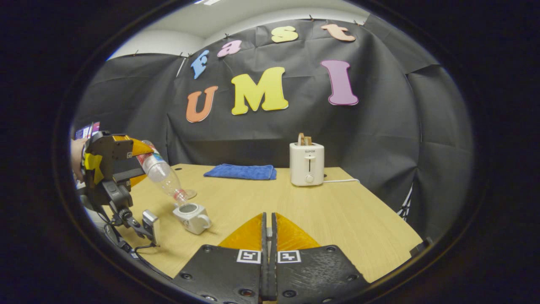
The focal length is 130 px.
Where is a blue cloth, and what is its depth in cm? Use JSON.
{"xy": [248, 172], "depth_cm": 63.3}
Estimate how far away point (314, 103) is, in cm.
59.4
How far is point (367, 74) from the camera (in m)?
0.442
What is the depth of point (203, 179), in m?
0.577
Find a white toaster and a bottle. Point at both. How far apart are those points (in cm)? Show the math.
White toaster: at (306, 155), depth ≈ 45.4 cm
Bottle: at (162, 177), depth ≈ 20.1 cm
Difference in the image plane ≈ 34.4 cm
Depth difference = 45.4 - 20.1 = 25.3 cm
Distance = √(difference in the image plane² + depth difference²) = √(34.4² + 25.3²) = 42.7 cm
